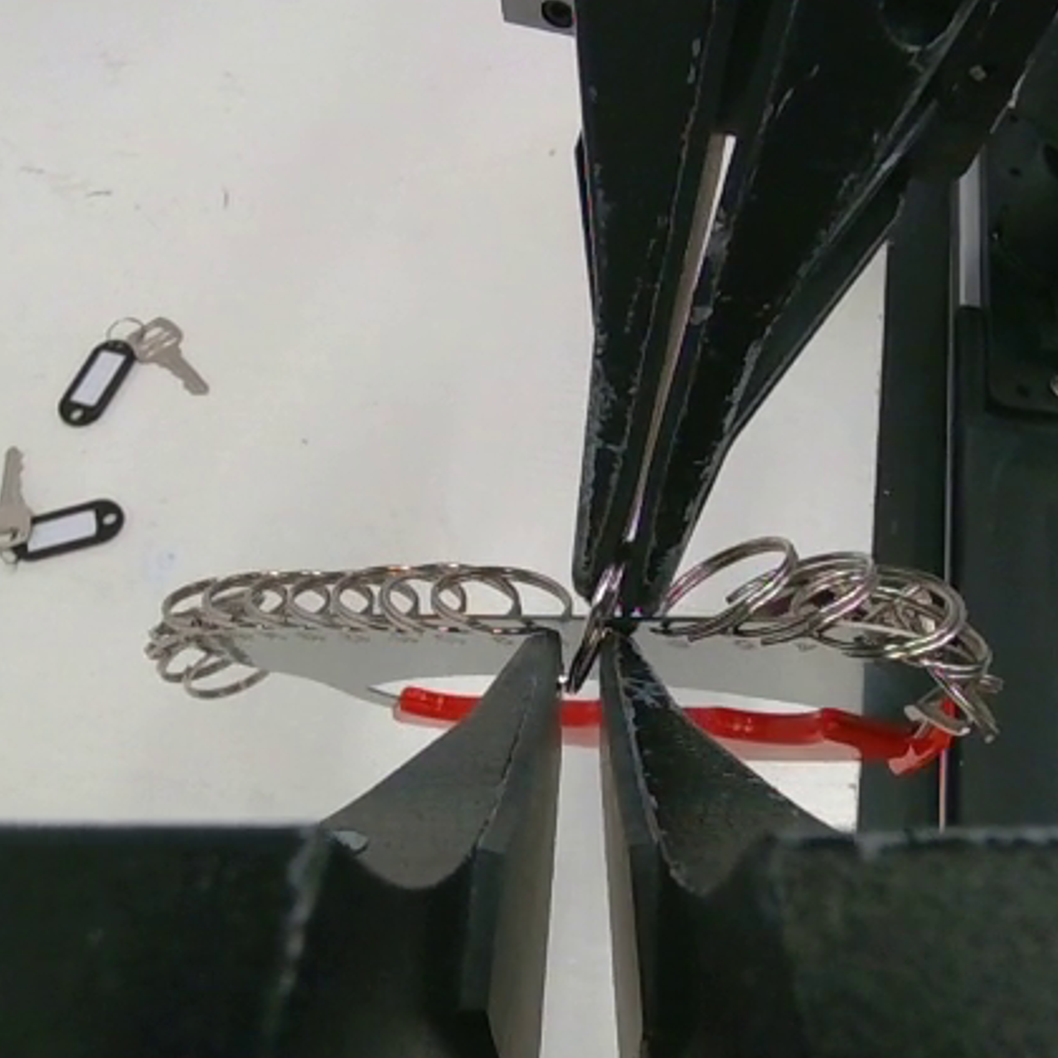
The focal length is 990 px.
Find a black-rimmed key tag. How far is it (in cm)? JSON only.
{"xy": [86, 525], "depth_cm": 42.9}
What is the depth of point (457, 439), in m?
0.45
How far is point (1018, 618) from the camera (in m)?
0.42
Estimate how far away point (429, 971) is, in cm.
5.0
